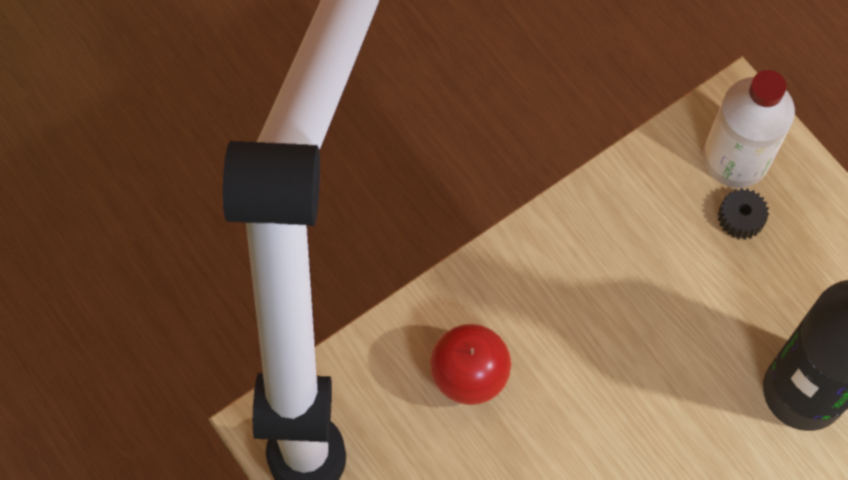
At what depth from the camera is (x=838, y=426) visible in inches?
54.07

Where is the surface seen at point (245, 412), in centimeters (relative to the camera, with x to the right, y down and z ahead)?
(-15.9, 15.4, 137.7)

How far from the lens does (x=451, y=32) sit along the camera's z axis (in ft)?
8.097

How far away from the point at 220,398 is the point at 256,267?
123.7cm

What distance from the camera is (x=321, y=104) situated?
1037 mm

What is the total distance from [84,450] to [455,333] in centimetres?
103.7

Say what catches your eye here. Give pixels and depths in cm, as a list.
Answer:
- gear (740,221): 142.4 cm

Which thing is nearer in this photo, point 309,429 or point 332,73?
point 332,73

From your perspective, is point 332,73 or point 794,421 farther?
point 794,421

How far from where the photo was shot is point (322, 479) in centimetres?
132.0

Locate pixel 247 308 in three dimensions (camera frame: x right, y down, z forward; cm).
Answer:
(-26.2, 10.2, 229.7)

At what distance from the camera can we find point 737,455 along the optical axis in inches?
53.69

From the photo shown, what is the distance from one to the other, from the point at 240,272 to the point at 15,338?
34.3cm

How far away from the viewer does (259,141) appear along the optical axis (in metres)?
1.006

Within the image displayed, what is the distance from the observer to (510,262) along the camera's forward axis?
4.692ft

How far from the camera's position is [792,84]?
7.989ft

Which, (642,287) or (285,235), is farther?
(642,287)

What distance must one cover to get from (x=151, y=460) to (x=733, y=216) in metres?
1.090
